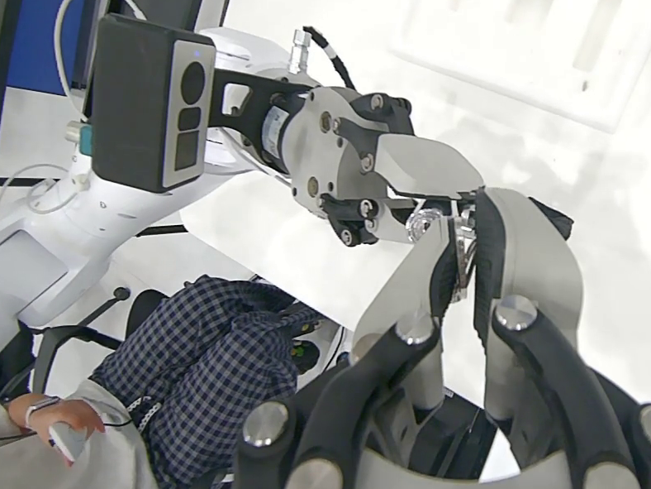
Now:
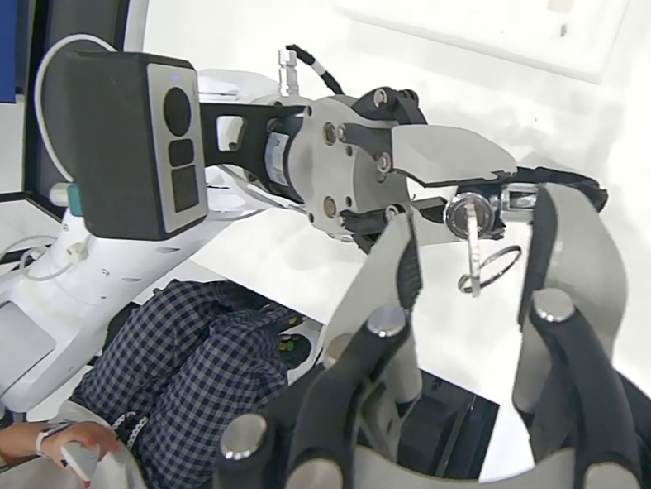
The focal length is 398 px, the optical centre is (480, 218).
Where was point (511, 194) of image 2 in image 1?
moved
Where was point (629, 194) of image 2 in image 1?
[634, 233]
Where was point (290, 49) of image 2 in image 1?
moved
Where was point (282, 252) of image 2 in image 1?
[315, 258]
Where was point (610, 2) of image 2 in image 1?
[628, 66]
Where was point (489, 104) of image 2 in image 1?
[515, 143]
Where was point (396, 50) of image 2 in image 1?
[437, 89]
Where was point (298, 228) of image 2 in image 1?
[332, 237]
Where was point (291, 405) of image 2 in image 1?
on the gripper
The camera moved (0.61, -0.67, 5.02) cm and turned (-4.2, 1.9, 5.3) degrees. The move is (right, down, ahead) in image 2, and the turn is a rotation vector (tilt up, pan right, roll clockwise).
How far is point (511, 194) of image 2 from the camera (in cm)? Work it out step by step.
Match in image 1: it moved, so can't triangulate
Estimated depth ≈ 16.4 cm
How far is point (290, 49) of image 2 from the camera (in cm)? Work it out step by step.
Match in image 1: it moved, so can't triangulate
Estimated depth ≈ 25.5 cm
